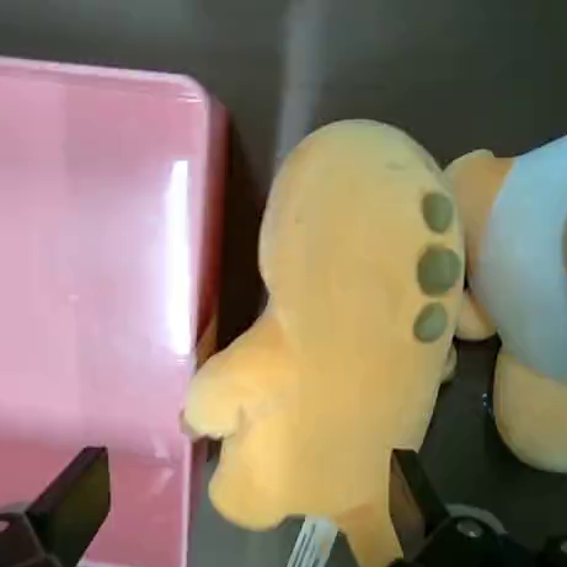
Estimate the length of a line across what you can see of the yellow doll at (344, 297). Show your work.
True size ≈ 22.6 cm
Edge pixels: (282, 519), (392, 128)
Apparent size = √((392 − 282)² + (519 − 128)²) = 406 px
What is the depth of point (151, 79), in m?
0.213
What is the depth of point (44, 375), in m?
0.395
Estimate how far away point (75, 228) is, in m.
0.344
